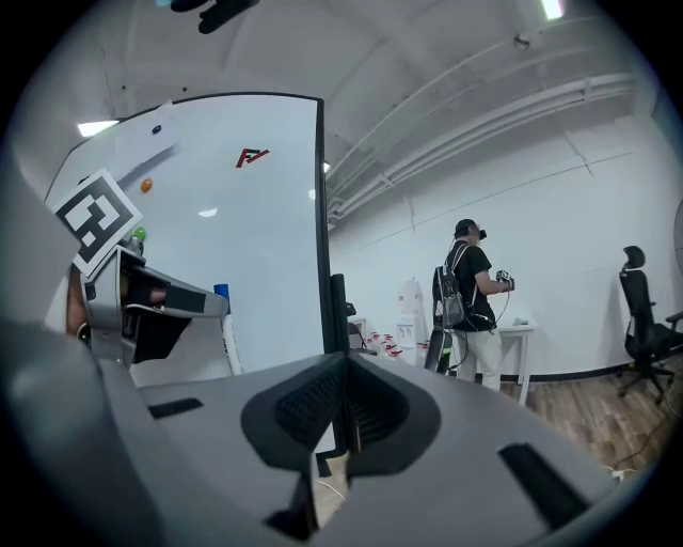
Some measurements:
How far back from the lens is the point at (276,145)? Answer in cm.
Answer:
29.0
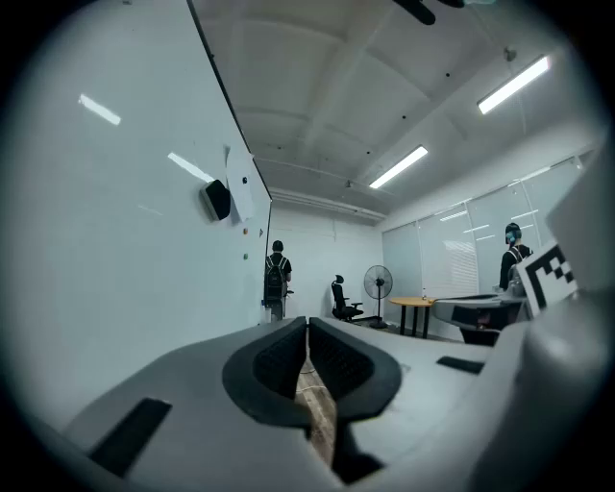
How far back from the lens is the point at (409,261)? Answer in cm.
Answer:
290.6
